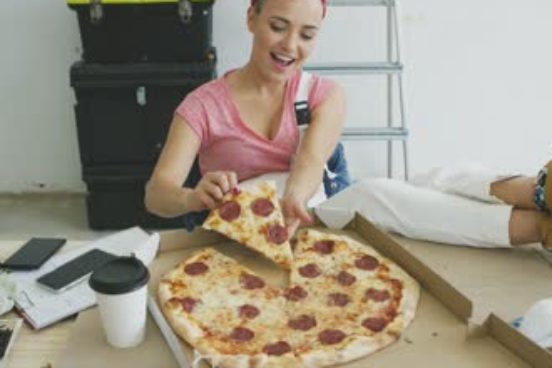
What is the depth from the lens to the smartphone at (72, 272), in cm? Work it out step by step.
Edges: (44, 286), (107, 252)
Real span parallel to the image plane ~ 13.8 cm
Apparent span = sqrt((107 - 44)**2 + (286 - 252)**2) = 72 px
Focal length ~ 660 px
Depth = focal length * real span / apparent span = 660 * 13.8 / 72 = 126.5 cm
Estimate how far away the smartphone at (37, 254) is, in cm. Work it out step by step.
Edges: (2, 266), (66, 239)
Real span parallel to the image plane ~ 14.2 cm
Apparent span = sqrt((66 - 2)**2 + (266 - 239)**2) = 69 px
Depth = focal length * real span / apparent span = 660 * 14.2 / 69 = 135.8 cm
